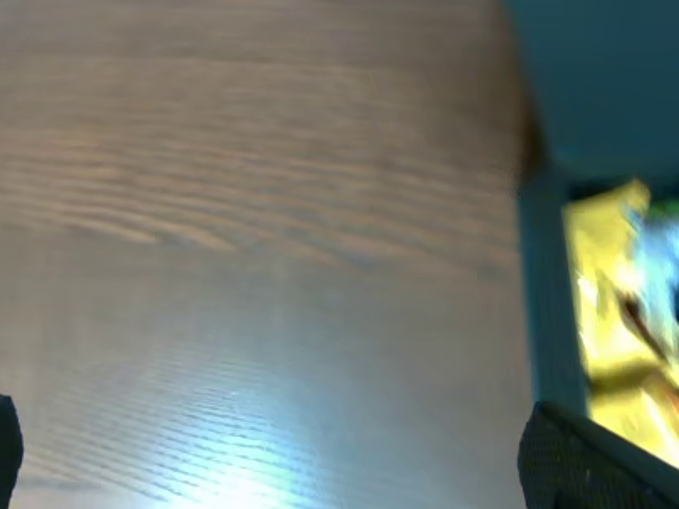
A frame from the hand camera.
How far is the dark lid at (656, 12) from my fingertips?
37.0cm
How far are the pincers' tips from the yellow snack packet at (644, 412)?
27.8cm
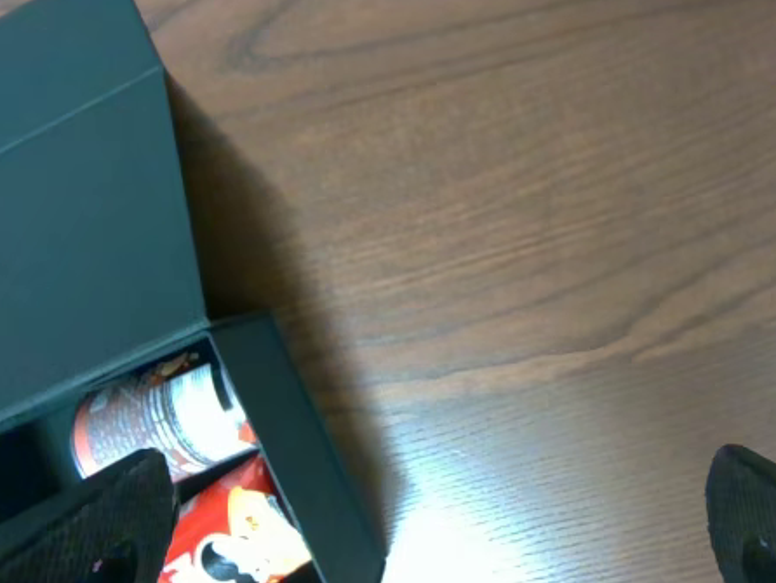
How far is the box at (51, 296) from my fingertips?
30.3cm
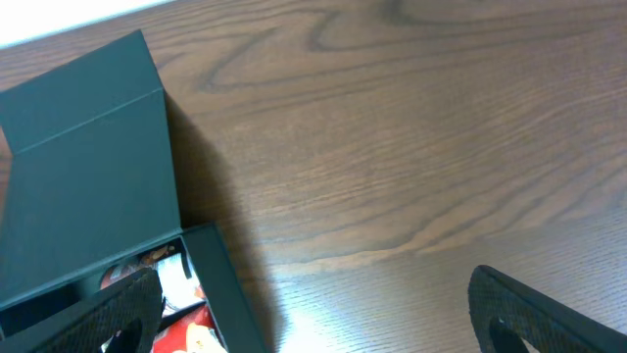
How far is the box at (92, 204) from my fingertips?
32.1cm
